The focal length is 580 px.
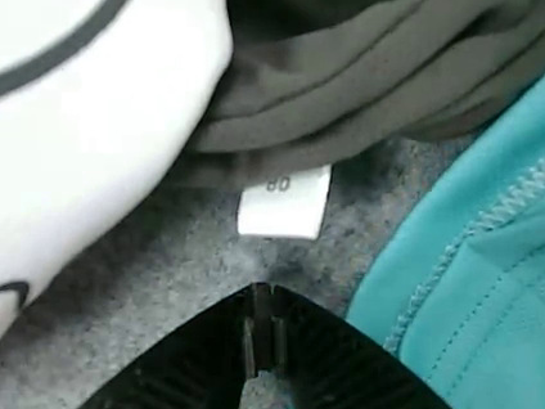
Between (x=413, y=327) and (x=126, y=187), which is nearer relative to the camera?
(x=126, y=187)

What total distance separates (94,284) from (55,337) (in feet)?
0.049

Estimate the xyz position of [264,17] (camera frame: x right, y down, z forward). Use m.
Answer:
(-0.001, -0.034, 0.105)

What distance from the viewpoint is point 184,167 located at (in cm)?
9.7

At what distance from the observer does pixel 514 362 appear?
12.5 cm

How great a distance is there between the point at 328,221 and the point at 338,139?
0.035 metres

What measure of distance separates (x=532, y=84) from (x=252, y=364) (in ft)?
0.245

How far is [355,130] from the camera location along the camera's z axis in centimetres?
9.1

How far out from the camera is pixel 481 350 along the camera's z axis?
124 mm

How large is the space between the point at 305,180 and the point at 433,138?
0.031m

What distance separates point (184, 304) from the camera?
12.7cm

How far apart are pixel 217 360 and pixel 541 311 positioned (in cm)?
7.0

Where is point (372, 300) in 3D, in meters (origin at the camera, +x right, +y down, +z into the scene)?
(0.021, 0.020, 0.121)

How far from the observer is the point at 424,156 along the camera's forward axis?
12.0 centimetres

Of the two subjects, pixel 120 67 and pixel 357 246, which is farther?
pixel 357 246

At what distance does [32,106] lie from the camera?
0.075m

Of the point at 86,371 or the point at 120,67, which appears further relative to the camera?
the point at 86,371

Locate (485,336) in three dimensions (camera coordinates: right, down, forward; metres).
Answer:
(0.045, 0.028, 0.124)

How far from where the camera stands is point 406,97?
88 millimetres

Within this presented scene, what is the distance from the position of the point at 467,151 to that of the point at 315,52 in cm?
3.9

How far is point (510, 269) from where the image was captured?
0.120 meters
